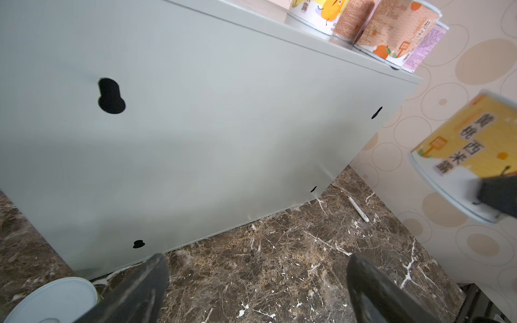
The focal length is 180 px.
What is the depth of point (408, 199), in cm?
65.2
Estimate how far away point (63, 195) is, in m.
0.152
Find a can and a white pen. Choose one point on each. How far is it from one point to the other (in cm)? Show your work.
Can: at (402, 20), depth ~ 22.1 cm
White pen: at (354, 204), depth ~ 57.0 cm
Difference across the image ~ 31.7 cm
Depth difference = 57.0 - 22.1 = 34.9 cm
Straight-line distance = sqrt(difference across the image**2 + depth difference**2) = sqrt(31.7**2 + 34.9**2) = 47.1 cm
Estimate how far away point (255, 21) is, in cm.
12.9
